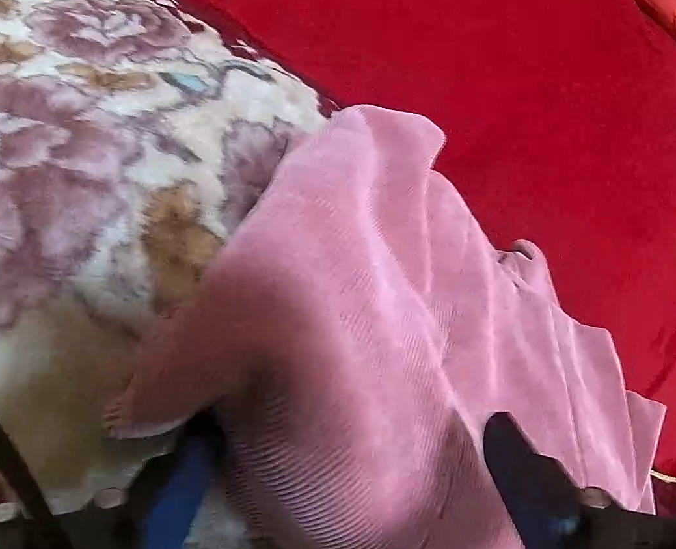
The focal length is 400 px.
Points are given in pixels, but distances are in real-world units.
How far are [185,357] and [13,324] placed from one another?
6.0cm

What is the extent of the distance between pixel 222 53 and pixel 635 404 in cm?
44.1

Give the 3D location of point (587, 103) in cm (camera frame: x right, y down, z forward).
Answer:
(31.1, -22.4, 40.0)

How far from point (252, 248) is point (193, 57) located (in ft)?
0.682

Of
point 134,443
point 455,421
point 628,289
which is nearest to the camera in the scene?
point 134,443

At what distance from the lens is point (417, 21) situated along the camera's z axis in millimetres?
380

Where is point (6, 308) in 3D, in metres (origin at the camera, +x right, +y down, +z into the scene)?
(-0.099, 0.007, 0.088)

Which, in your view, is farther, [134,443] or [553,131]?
[553,131]

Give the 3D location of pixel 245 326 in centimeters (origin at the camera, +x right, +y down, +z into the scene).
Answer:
(-2.2, 1.2, 9.3)

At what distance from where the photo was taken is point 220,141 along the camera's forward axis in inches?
7.37

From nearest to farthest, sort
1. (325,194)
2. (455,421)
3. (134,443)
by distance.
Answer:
(134,443) → (455,421) → (325,194)

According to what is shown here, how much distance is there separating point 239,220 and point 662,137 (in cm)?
57.4

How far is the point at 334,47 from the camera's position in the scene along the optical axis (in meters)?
0.378

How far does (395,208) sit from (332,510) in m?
0.134

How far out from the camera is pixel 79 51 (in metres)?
0.175

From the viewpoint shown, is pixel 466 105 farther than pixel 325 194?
Yes

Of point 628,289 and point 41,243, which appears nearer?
point 41,243

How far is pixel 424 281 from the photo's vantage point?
0.581 ft

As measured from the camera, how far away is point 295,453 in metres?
0.088

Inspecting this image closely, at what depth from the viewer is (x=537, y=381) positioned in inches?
7.25

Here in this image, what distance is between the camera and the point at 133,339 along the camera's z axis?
11.5cm

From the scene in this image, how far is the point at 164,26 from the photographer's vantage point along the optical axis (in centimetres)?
25.0

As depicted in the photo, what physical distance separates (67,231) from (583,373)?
0.289 metres
